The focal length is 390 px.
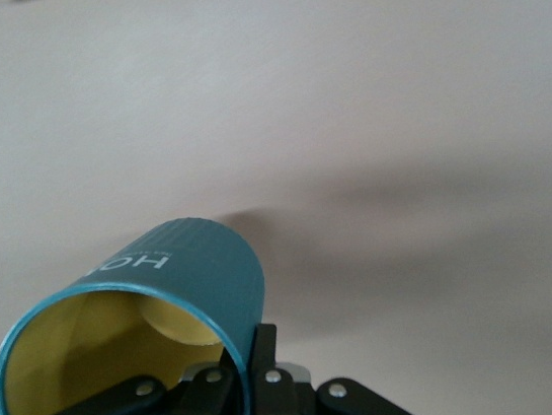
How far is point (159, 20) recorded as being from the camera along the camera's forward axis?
0.819ft

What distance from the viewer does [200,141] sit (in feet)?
0.87

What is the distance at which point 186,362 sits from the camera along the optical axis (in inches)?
7.97

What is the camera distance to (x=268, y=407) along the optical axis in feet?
0.33

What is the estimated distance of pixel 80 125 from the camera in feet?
0.88

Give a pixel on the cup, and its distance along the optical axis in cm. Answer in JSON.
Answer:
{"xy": [148, 336], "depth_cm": 20.2}

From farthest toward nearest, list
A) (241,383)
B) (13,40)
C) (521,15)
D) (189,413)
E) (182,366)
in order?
(13,40)
(521,15)
(182,366)
(241,383)
(189,413)

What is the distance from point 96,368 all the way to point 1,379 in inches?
1.89

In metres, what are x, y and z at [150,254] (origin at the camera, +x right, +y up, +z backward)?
(-0.044, -0.016, -0.138)

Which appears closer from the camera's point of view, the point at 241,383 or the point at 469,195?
the point at 241,383

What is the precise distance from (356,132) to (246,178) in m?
0.08

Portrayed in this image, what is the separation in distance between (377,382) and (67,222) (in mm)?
257

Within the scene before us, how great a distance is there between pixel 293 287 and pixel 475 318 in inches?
5.25

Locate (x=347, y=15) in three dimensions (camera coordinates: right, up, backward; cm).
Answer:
(4.5, 12.0, -24.2)

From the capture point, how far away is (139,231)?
0.28 metres

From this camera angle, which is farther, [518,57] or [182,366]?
[518,57]

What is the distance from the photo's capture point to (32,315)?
123mm

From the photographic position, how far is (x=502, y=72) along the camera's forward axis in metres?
0.24
